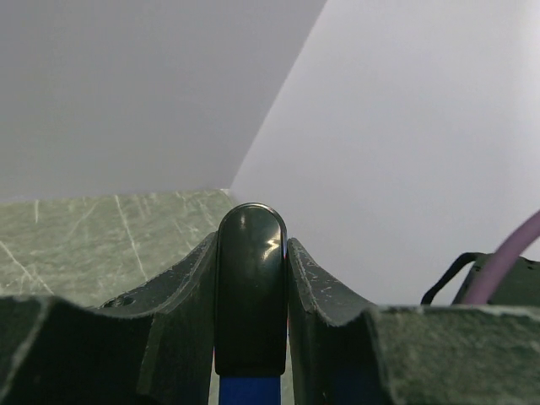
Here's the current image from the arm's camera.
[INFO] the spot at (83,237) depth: 0.566 m.
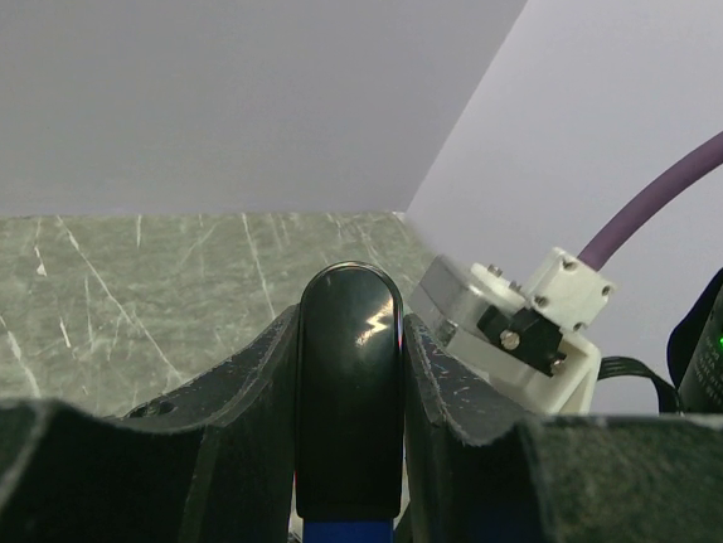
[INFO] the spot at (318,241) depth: 0.770 m.
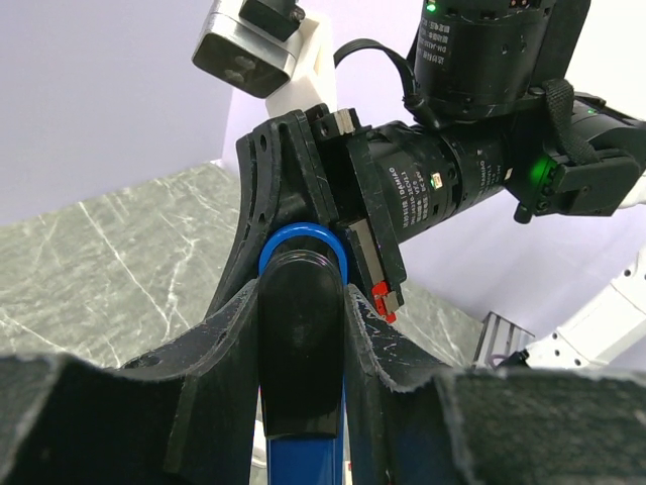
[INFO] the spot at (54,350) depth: 0.462 m.
